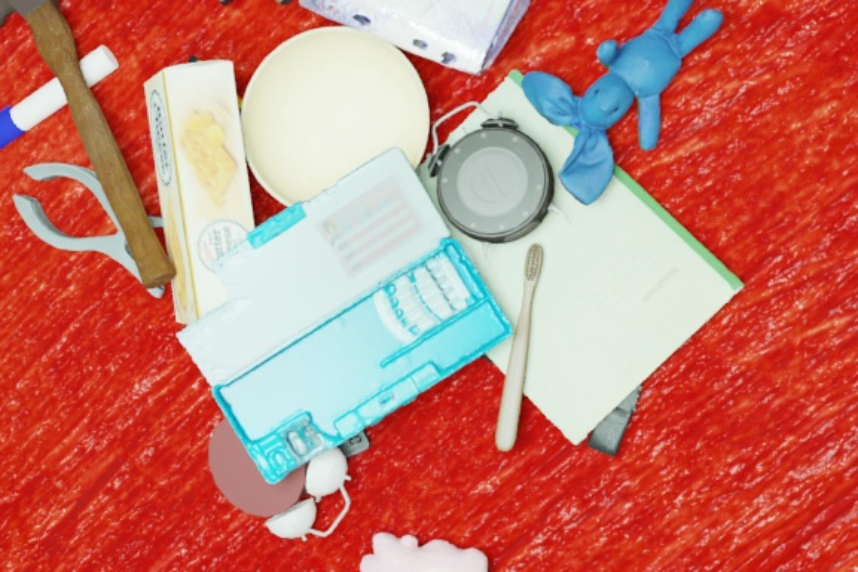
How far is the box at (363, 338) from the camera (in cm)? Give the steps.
Edges: (211, 391), (457, 240)
True span ~ 22.6 cm
Apparent span = sqrt((457 - 211)**2 + (391 - 240)**2) = 289 px
Focal length ~ 1360 px
Distance = focal length * true span / apparent span = 1360 * 22.6 / 289 = 106.4 cm
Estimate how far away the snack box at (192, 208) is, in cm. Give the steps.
Edges: (186, 64), (221, 305)
True span ~ 19.9 cm
Apparent span = sqrt((221 - 186)**2 + (305 - 64)**2) = 244 px
Distance = focal length * true span / apparent span = 1360 * 19.9 / 244 = 110.9 cm
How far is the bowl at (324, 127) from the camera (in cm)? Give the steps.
Edges: (241, 116), (430, 116)
True span ~ 15.3 cm
Apparent span = 430 - 241 = 189 px
Distance = focal length * true span / apparent span = 1360 * 15.3 / 189 = 110.1 cm
